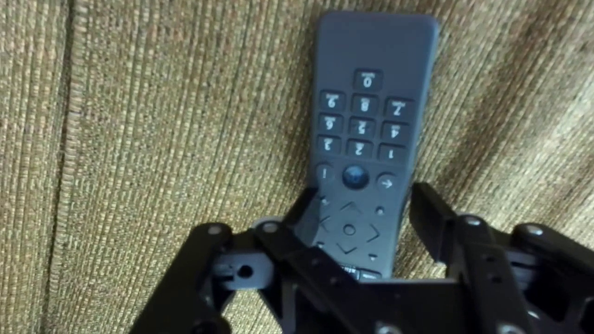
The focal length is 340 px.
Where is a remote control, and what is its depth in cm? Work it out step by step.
Pixel: (361, 116)
Edge pixels: (310, 136), (417, 151)
Apparent size = √((417 − 310)² + (151 − 136)²) = 108 px
Physical size ≈ 4.5 cm
Distance from the camera = focal length × physical size / apparent size = 340 × 4.5 / 108 = 14.2 cm
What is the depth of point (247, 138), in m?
0.15
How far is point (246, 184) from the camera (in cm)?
16.0
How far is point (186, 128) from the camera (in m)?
0.15
